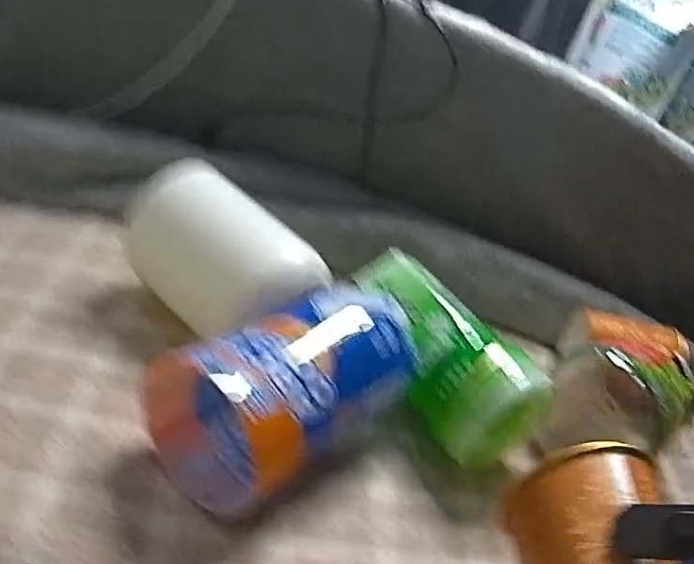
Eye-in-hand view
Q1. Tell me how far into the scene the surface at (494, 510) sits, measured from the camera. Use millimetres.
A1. 272 millimetres

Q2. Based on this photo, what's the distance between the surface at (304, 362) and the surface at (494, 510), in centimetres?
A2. 13 centimetres

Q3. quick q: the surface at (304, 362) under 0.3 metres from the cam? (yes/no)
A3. yes

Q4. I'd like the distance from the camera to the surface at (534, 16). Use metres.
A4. 0.46 metres

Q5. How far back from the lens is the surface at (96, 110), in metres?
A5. 0.39 metres

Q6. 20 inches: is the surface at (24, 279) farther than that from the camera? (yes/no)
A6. no

